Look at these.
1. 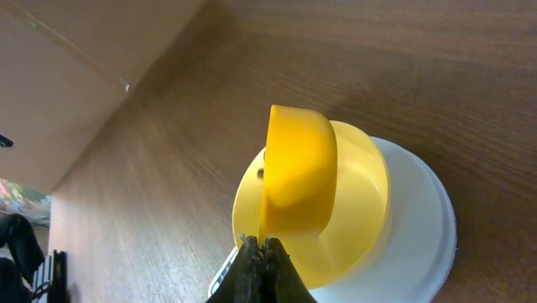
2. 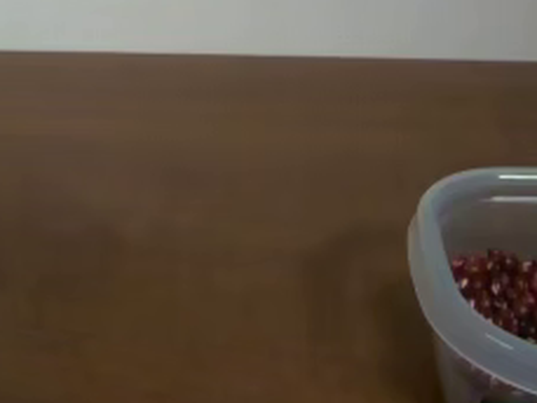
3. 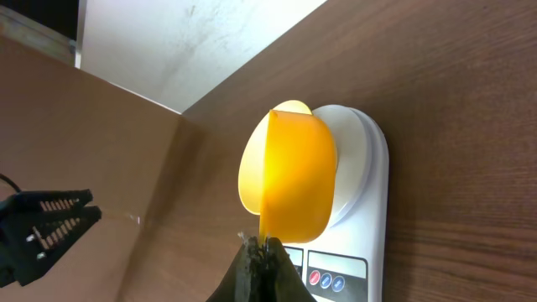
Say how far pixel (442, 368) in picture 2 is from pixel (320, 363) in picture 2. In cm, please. 6 cm
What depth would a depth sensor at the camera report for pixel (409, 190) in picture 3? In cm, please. 24 cm
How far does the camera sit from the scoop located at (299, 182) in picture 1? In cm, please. 11 cm
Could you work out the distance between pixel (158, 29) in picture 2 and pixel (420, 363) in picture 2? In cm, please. 37 cm
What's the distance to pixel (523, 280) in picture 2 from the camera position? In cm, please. 34 cm
